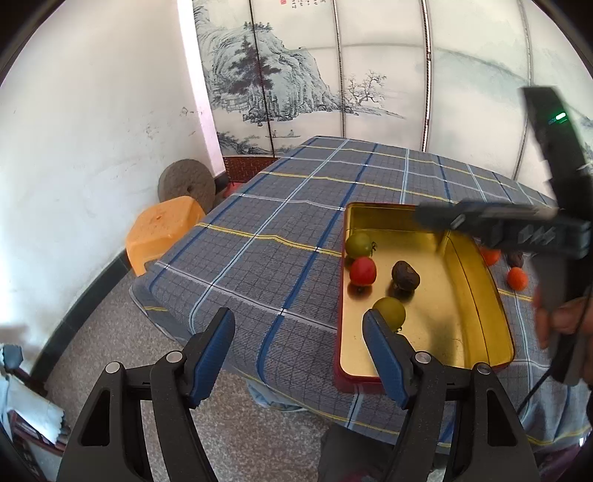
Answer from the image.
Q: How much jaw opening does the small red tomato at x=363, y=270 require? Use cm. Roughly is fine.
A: The small red tomato at x=363, y=270: about 3 cm.
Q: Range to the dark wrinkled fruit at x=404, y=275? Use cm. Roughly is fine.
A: Somewhere near 23 cm.
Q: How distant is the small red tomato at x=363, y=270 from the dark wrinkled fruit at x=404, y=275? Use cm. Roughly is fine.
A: Close to 5 cm.
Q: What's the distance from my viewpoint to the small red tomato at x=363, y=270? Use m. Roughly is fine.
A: Roughly 0.24 m from the viewpoint.
